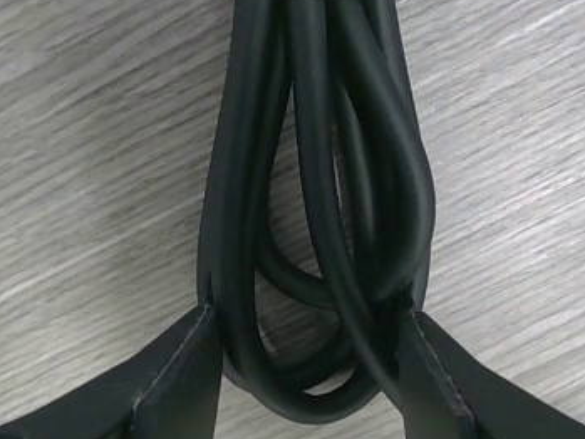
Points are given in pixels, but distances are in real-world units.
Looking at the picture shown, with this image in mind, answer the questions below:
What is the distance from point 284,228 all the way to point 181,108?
0.04 metres

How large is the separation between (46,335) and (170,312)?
30mm

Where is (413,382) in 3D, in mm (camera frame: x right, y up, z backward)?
(23, -31, -123)

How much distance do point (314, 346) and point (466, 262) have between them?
43 millimetres

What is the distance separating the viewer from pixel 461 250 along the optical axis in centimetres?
16.0

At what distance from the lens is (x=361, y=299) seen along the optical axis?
0.14 metres

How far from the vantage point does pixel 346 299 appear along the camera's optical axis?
0.14 m

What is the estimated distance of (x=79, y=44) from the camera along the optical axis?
5.56 inches

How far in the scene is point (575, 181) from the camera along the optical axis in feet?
0.52

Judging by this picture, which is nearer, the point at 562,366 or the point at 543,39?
the point at 543,39

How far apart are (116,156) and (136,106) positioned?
0.01 metres

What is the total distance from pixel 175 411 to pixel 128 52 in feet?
0.26

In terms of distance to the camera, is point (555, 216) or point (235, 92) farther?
point (555, 216)

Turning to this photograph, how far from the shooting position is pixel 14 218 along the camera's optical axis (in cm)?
15.1

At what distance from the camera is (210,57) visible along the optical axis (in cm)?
14.4

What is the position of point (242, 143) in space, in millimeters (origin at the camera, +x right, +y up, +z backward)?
(-10, 15, -133)

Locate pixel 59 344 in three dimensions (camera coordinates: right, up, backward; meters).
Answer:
(-0.057, -0.030, -0.161)

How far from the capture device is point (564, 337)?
169 mm

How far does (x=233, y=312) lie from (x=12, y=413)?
0.07 metres

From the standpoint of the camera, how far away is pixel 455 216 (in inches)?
6.21
